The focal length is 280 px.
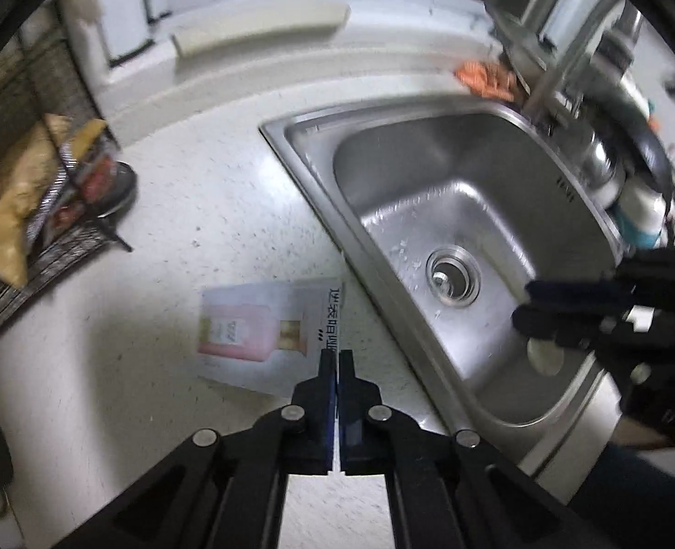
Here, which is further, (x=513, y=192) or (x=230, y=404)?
(x=513, y=192)

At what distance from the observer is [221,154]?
22.0 cm

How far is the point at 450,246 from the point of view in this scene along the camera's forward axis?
0.45 meters

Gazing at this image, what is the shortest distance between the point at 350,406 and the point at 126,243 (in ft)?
0.66

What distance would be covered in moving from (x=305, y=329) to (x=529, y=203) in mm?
486

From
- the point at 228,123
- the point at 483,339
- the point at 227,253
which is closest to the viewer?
the point at 227,253

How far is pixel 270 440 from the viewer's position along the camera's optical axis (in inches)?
2.55

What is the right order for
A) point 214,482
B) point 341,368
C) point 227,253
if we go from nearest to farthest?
1. point 214,482
2. point 341,368
3. point 227,253

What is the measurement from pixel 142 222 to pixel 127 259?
0.03 metres

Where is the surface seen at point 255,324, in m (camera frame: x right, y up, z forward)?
(-0.045, -0.027, 0.149)

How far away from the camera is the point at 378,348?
0.572 feet

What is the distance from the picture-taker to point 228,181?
208mm

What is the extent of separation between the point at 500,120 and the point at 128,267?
0.51m

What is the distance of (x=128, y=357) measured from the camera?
0.14m

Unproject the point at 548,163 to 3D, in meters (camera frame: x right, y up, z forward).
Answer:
(0.353, 0.187, 0.343)

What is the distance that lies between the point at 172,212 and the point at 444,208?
42.9 cm

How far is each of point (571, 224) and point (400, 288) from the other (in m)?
0.40

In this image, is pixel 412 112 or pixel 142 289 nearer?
pixel 142 289

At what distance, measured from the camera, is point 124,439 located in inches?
4.80

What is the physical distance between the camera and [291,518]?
0.400 ft

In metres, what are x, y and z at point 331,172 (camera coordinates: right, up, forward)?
(-0.005, 0.087, 0.228)

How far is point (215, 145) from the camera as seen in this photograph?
0.731ft

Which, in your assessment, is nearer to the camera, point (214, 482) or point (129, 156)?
point (214, 482)
